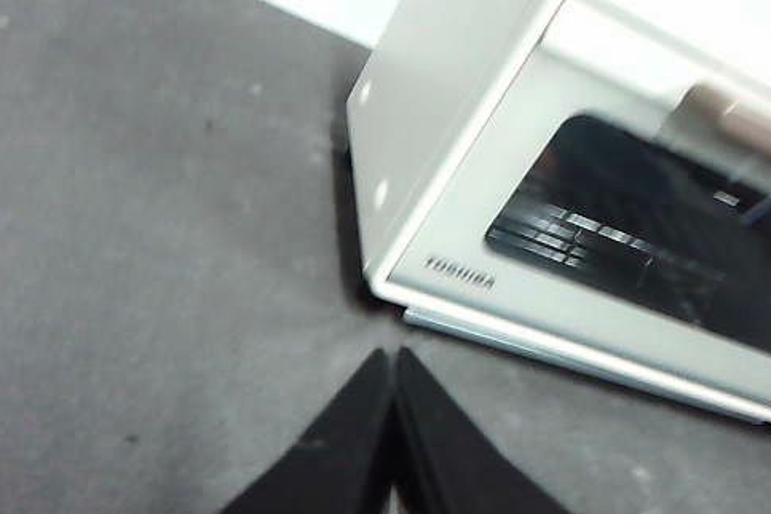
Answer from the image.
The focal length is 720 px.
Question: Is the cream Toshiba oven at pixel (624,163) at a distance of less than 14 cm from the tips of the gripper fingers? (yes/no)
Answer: No

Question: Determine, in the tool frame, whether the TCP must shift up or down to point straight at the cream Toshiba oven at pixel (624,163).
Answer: Down

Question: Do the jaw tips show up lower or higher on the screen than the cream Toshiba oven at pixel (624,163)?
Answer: Lower

